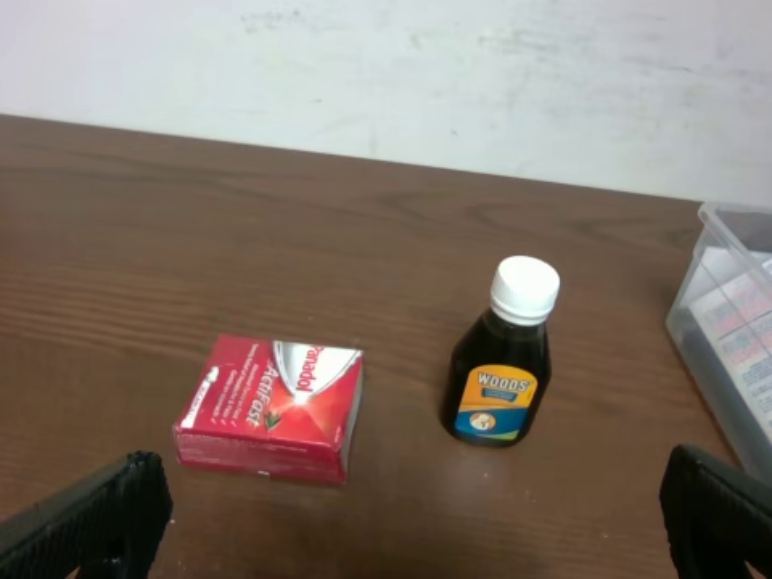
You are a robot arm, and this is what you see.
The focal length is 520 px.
The sideways direction that takes the gripper toward the red box at x=267, y=418 is left.
From the camera's view, relative to the red box at x=267, y=418, the bottle is on the right.
